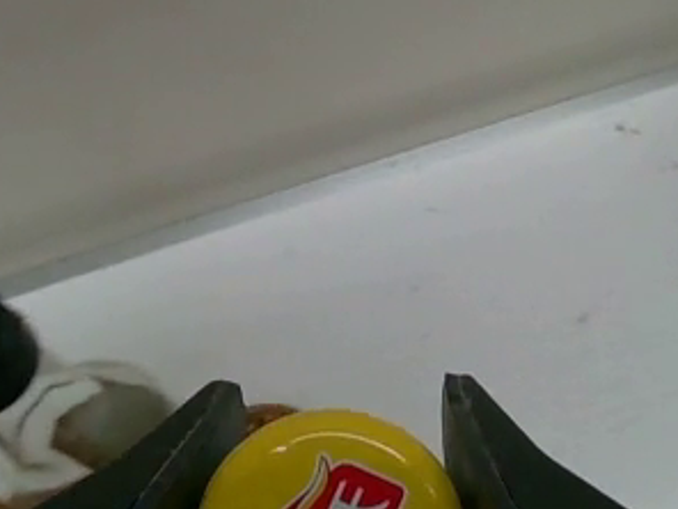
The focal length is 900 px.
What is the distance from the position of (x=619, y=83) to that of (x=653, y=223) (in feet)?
0.388

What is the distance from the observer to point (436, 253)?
53.3 centimetres

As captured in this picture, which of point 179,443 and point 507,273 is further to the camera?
point 507,273

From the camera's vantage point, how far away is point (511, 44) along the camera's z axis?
0.559 metres

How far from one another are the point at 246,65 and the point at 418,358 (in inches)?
7.62

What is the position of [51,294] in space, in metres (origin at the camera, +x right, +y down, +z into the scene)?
(-0.180, 0.025, 0.570)

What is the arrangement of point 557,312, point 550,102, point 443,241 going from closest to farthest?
point 557,312, point 443,241, point 550,102

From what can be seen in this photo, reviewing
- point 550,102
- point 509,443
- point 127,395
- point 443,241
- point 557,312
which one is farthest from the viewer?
point 550,102

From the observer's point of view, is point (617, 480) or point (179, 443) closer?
point (179, 443)

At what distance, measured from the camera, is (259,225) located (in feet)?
1.873

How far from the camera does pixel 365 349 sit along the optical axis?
0.505 metres

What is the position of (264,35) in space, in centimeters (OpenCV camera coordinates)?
(-4.1, -12.2, 50.9)

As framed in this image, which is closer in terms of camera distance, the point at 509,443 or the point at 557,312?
the point at 509,443

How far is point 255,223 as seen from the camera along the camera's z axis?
573mm

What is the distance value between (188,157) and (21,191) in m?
0.102

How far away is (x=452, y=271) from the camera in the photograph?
20.61 inches

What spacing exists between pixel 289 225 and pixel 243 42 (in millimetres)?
118

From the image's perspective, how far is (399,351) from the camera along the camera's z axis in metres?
0.500

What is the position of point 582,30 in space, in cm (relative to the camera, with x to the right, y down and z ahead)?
(15.4, -14.0, 56.5)

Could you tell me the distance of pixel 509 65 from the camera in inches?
22.57

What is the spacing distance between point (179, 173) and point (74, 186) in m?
0.065

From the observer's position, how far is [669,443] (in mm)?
440

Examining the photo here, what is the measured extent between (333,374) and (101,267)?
177mm
